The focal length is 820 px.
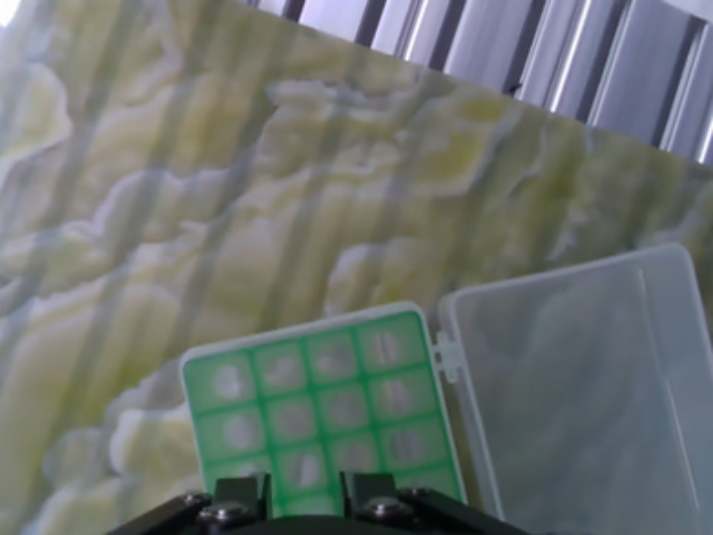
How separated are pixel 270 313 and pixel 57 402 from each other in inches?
4.51

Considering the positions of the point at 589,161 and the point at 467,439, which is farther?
the point at 589,161

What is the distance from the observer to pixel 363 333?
0.919 ft

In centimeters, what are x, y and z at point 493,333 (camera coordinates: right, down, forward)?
(6.9, 3.3, 42.0)

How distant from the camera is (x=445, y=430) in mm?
283

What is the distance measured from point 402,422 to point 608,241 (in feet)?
0.64

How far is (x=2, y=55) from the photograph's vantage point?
41.3 cm

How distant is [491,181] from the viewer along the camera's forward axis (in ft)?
1.39

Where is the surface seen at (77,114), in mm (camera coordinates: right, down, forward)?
(-142, -78, 413)

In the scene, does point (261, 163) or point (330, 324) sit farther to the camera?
point (261, 163)

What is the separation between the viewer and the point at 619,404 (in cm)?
42.2

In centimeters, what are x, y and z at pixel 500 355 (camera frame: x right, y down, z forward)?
(7.3, 4.4, 42.0)

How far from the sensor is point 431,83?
0.42 m

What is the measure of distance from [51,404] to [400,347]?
0.693ft

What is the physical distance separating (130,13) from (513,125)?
20.4cm

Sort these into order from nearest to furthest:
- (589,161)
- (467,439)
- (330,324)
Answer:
(330,324), (467,439), (589,161)

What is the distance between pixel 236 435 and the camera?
0.27 m

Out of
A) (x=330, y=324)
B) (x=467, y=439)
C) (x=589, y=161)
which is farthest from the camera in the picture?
(x=589, y=161)

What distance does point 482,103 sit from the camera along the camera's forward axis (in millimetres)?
425

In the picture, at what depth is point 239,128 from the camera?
1.371 feet

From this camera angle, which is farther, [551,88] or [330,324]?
[551,88]

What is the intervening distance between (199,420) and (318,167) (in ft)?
0.59

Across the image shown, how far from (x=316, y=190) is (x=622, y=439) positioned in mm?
198
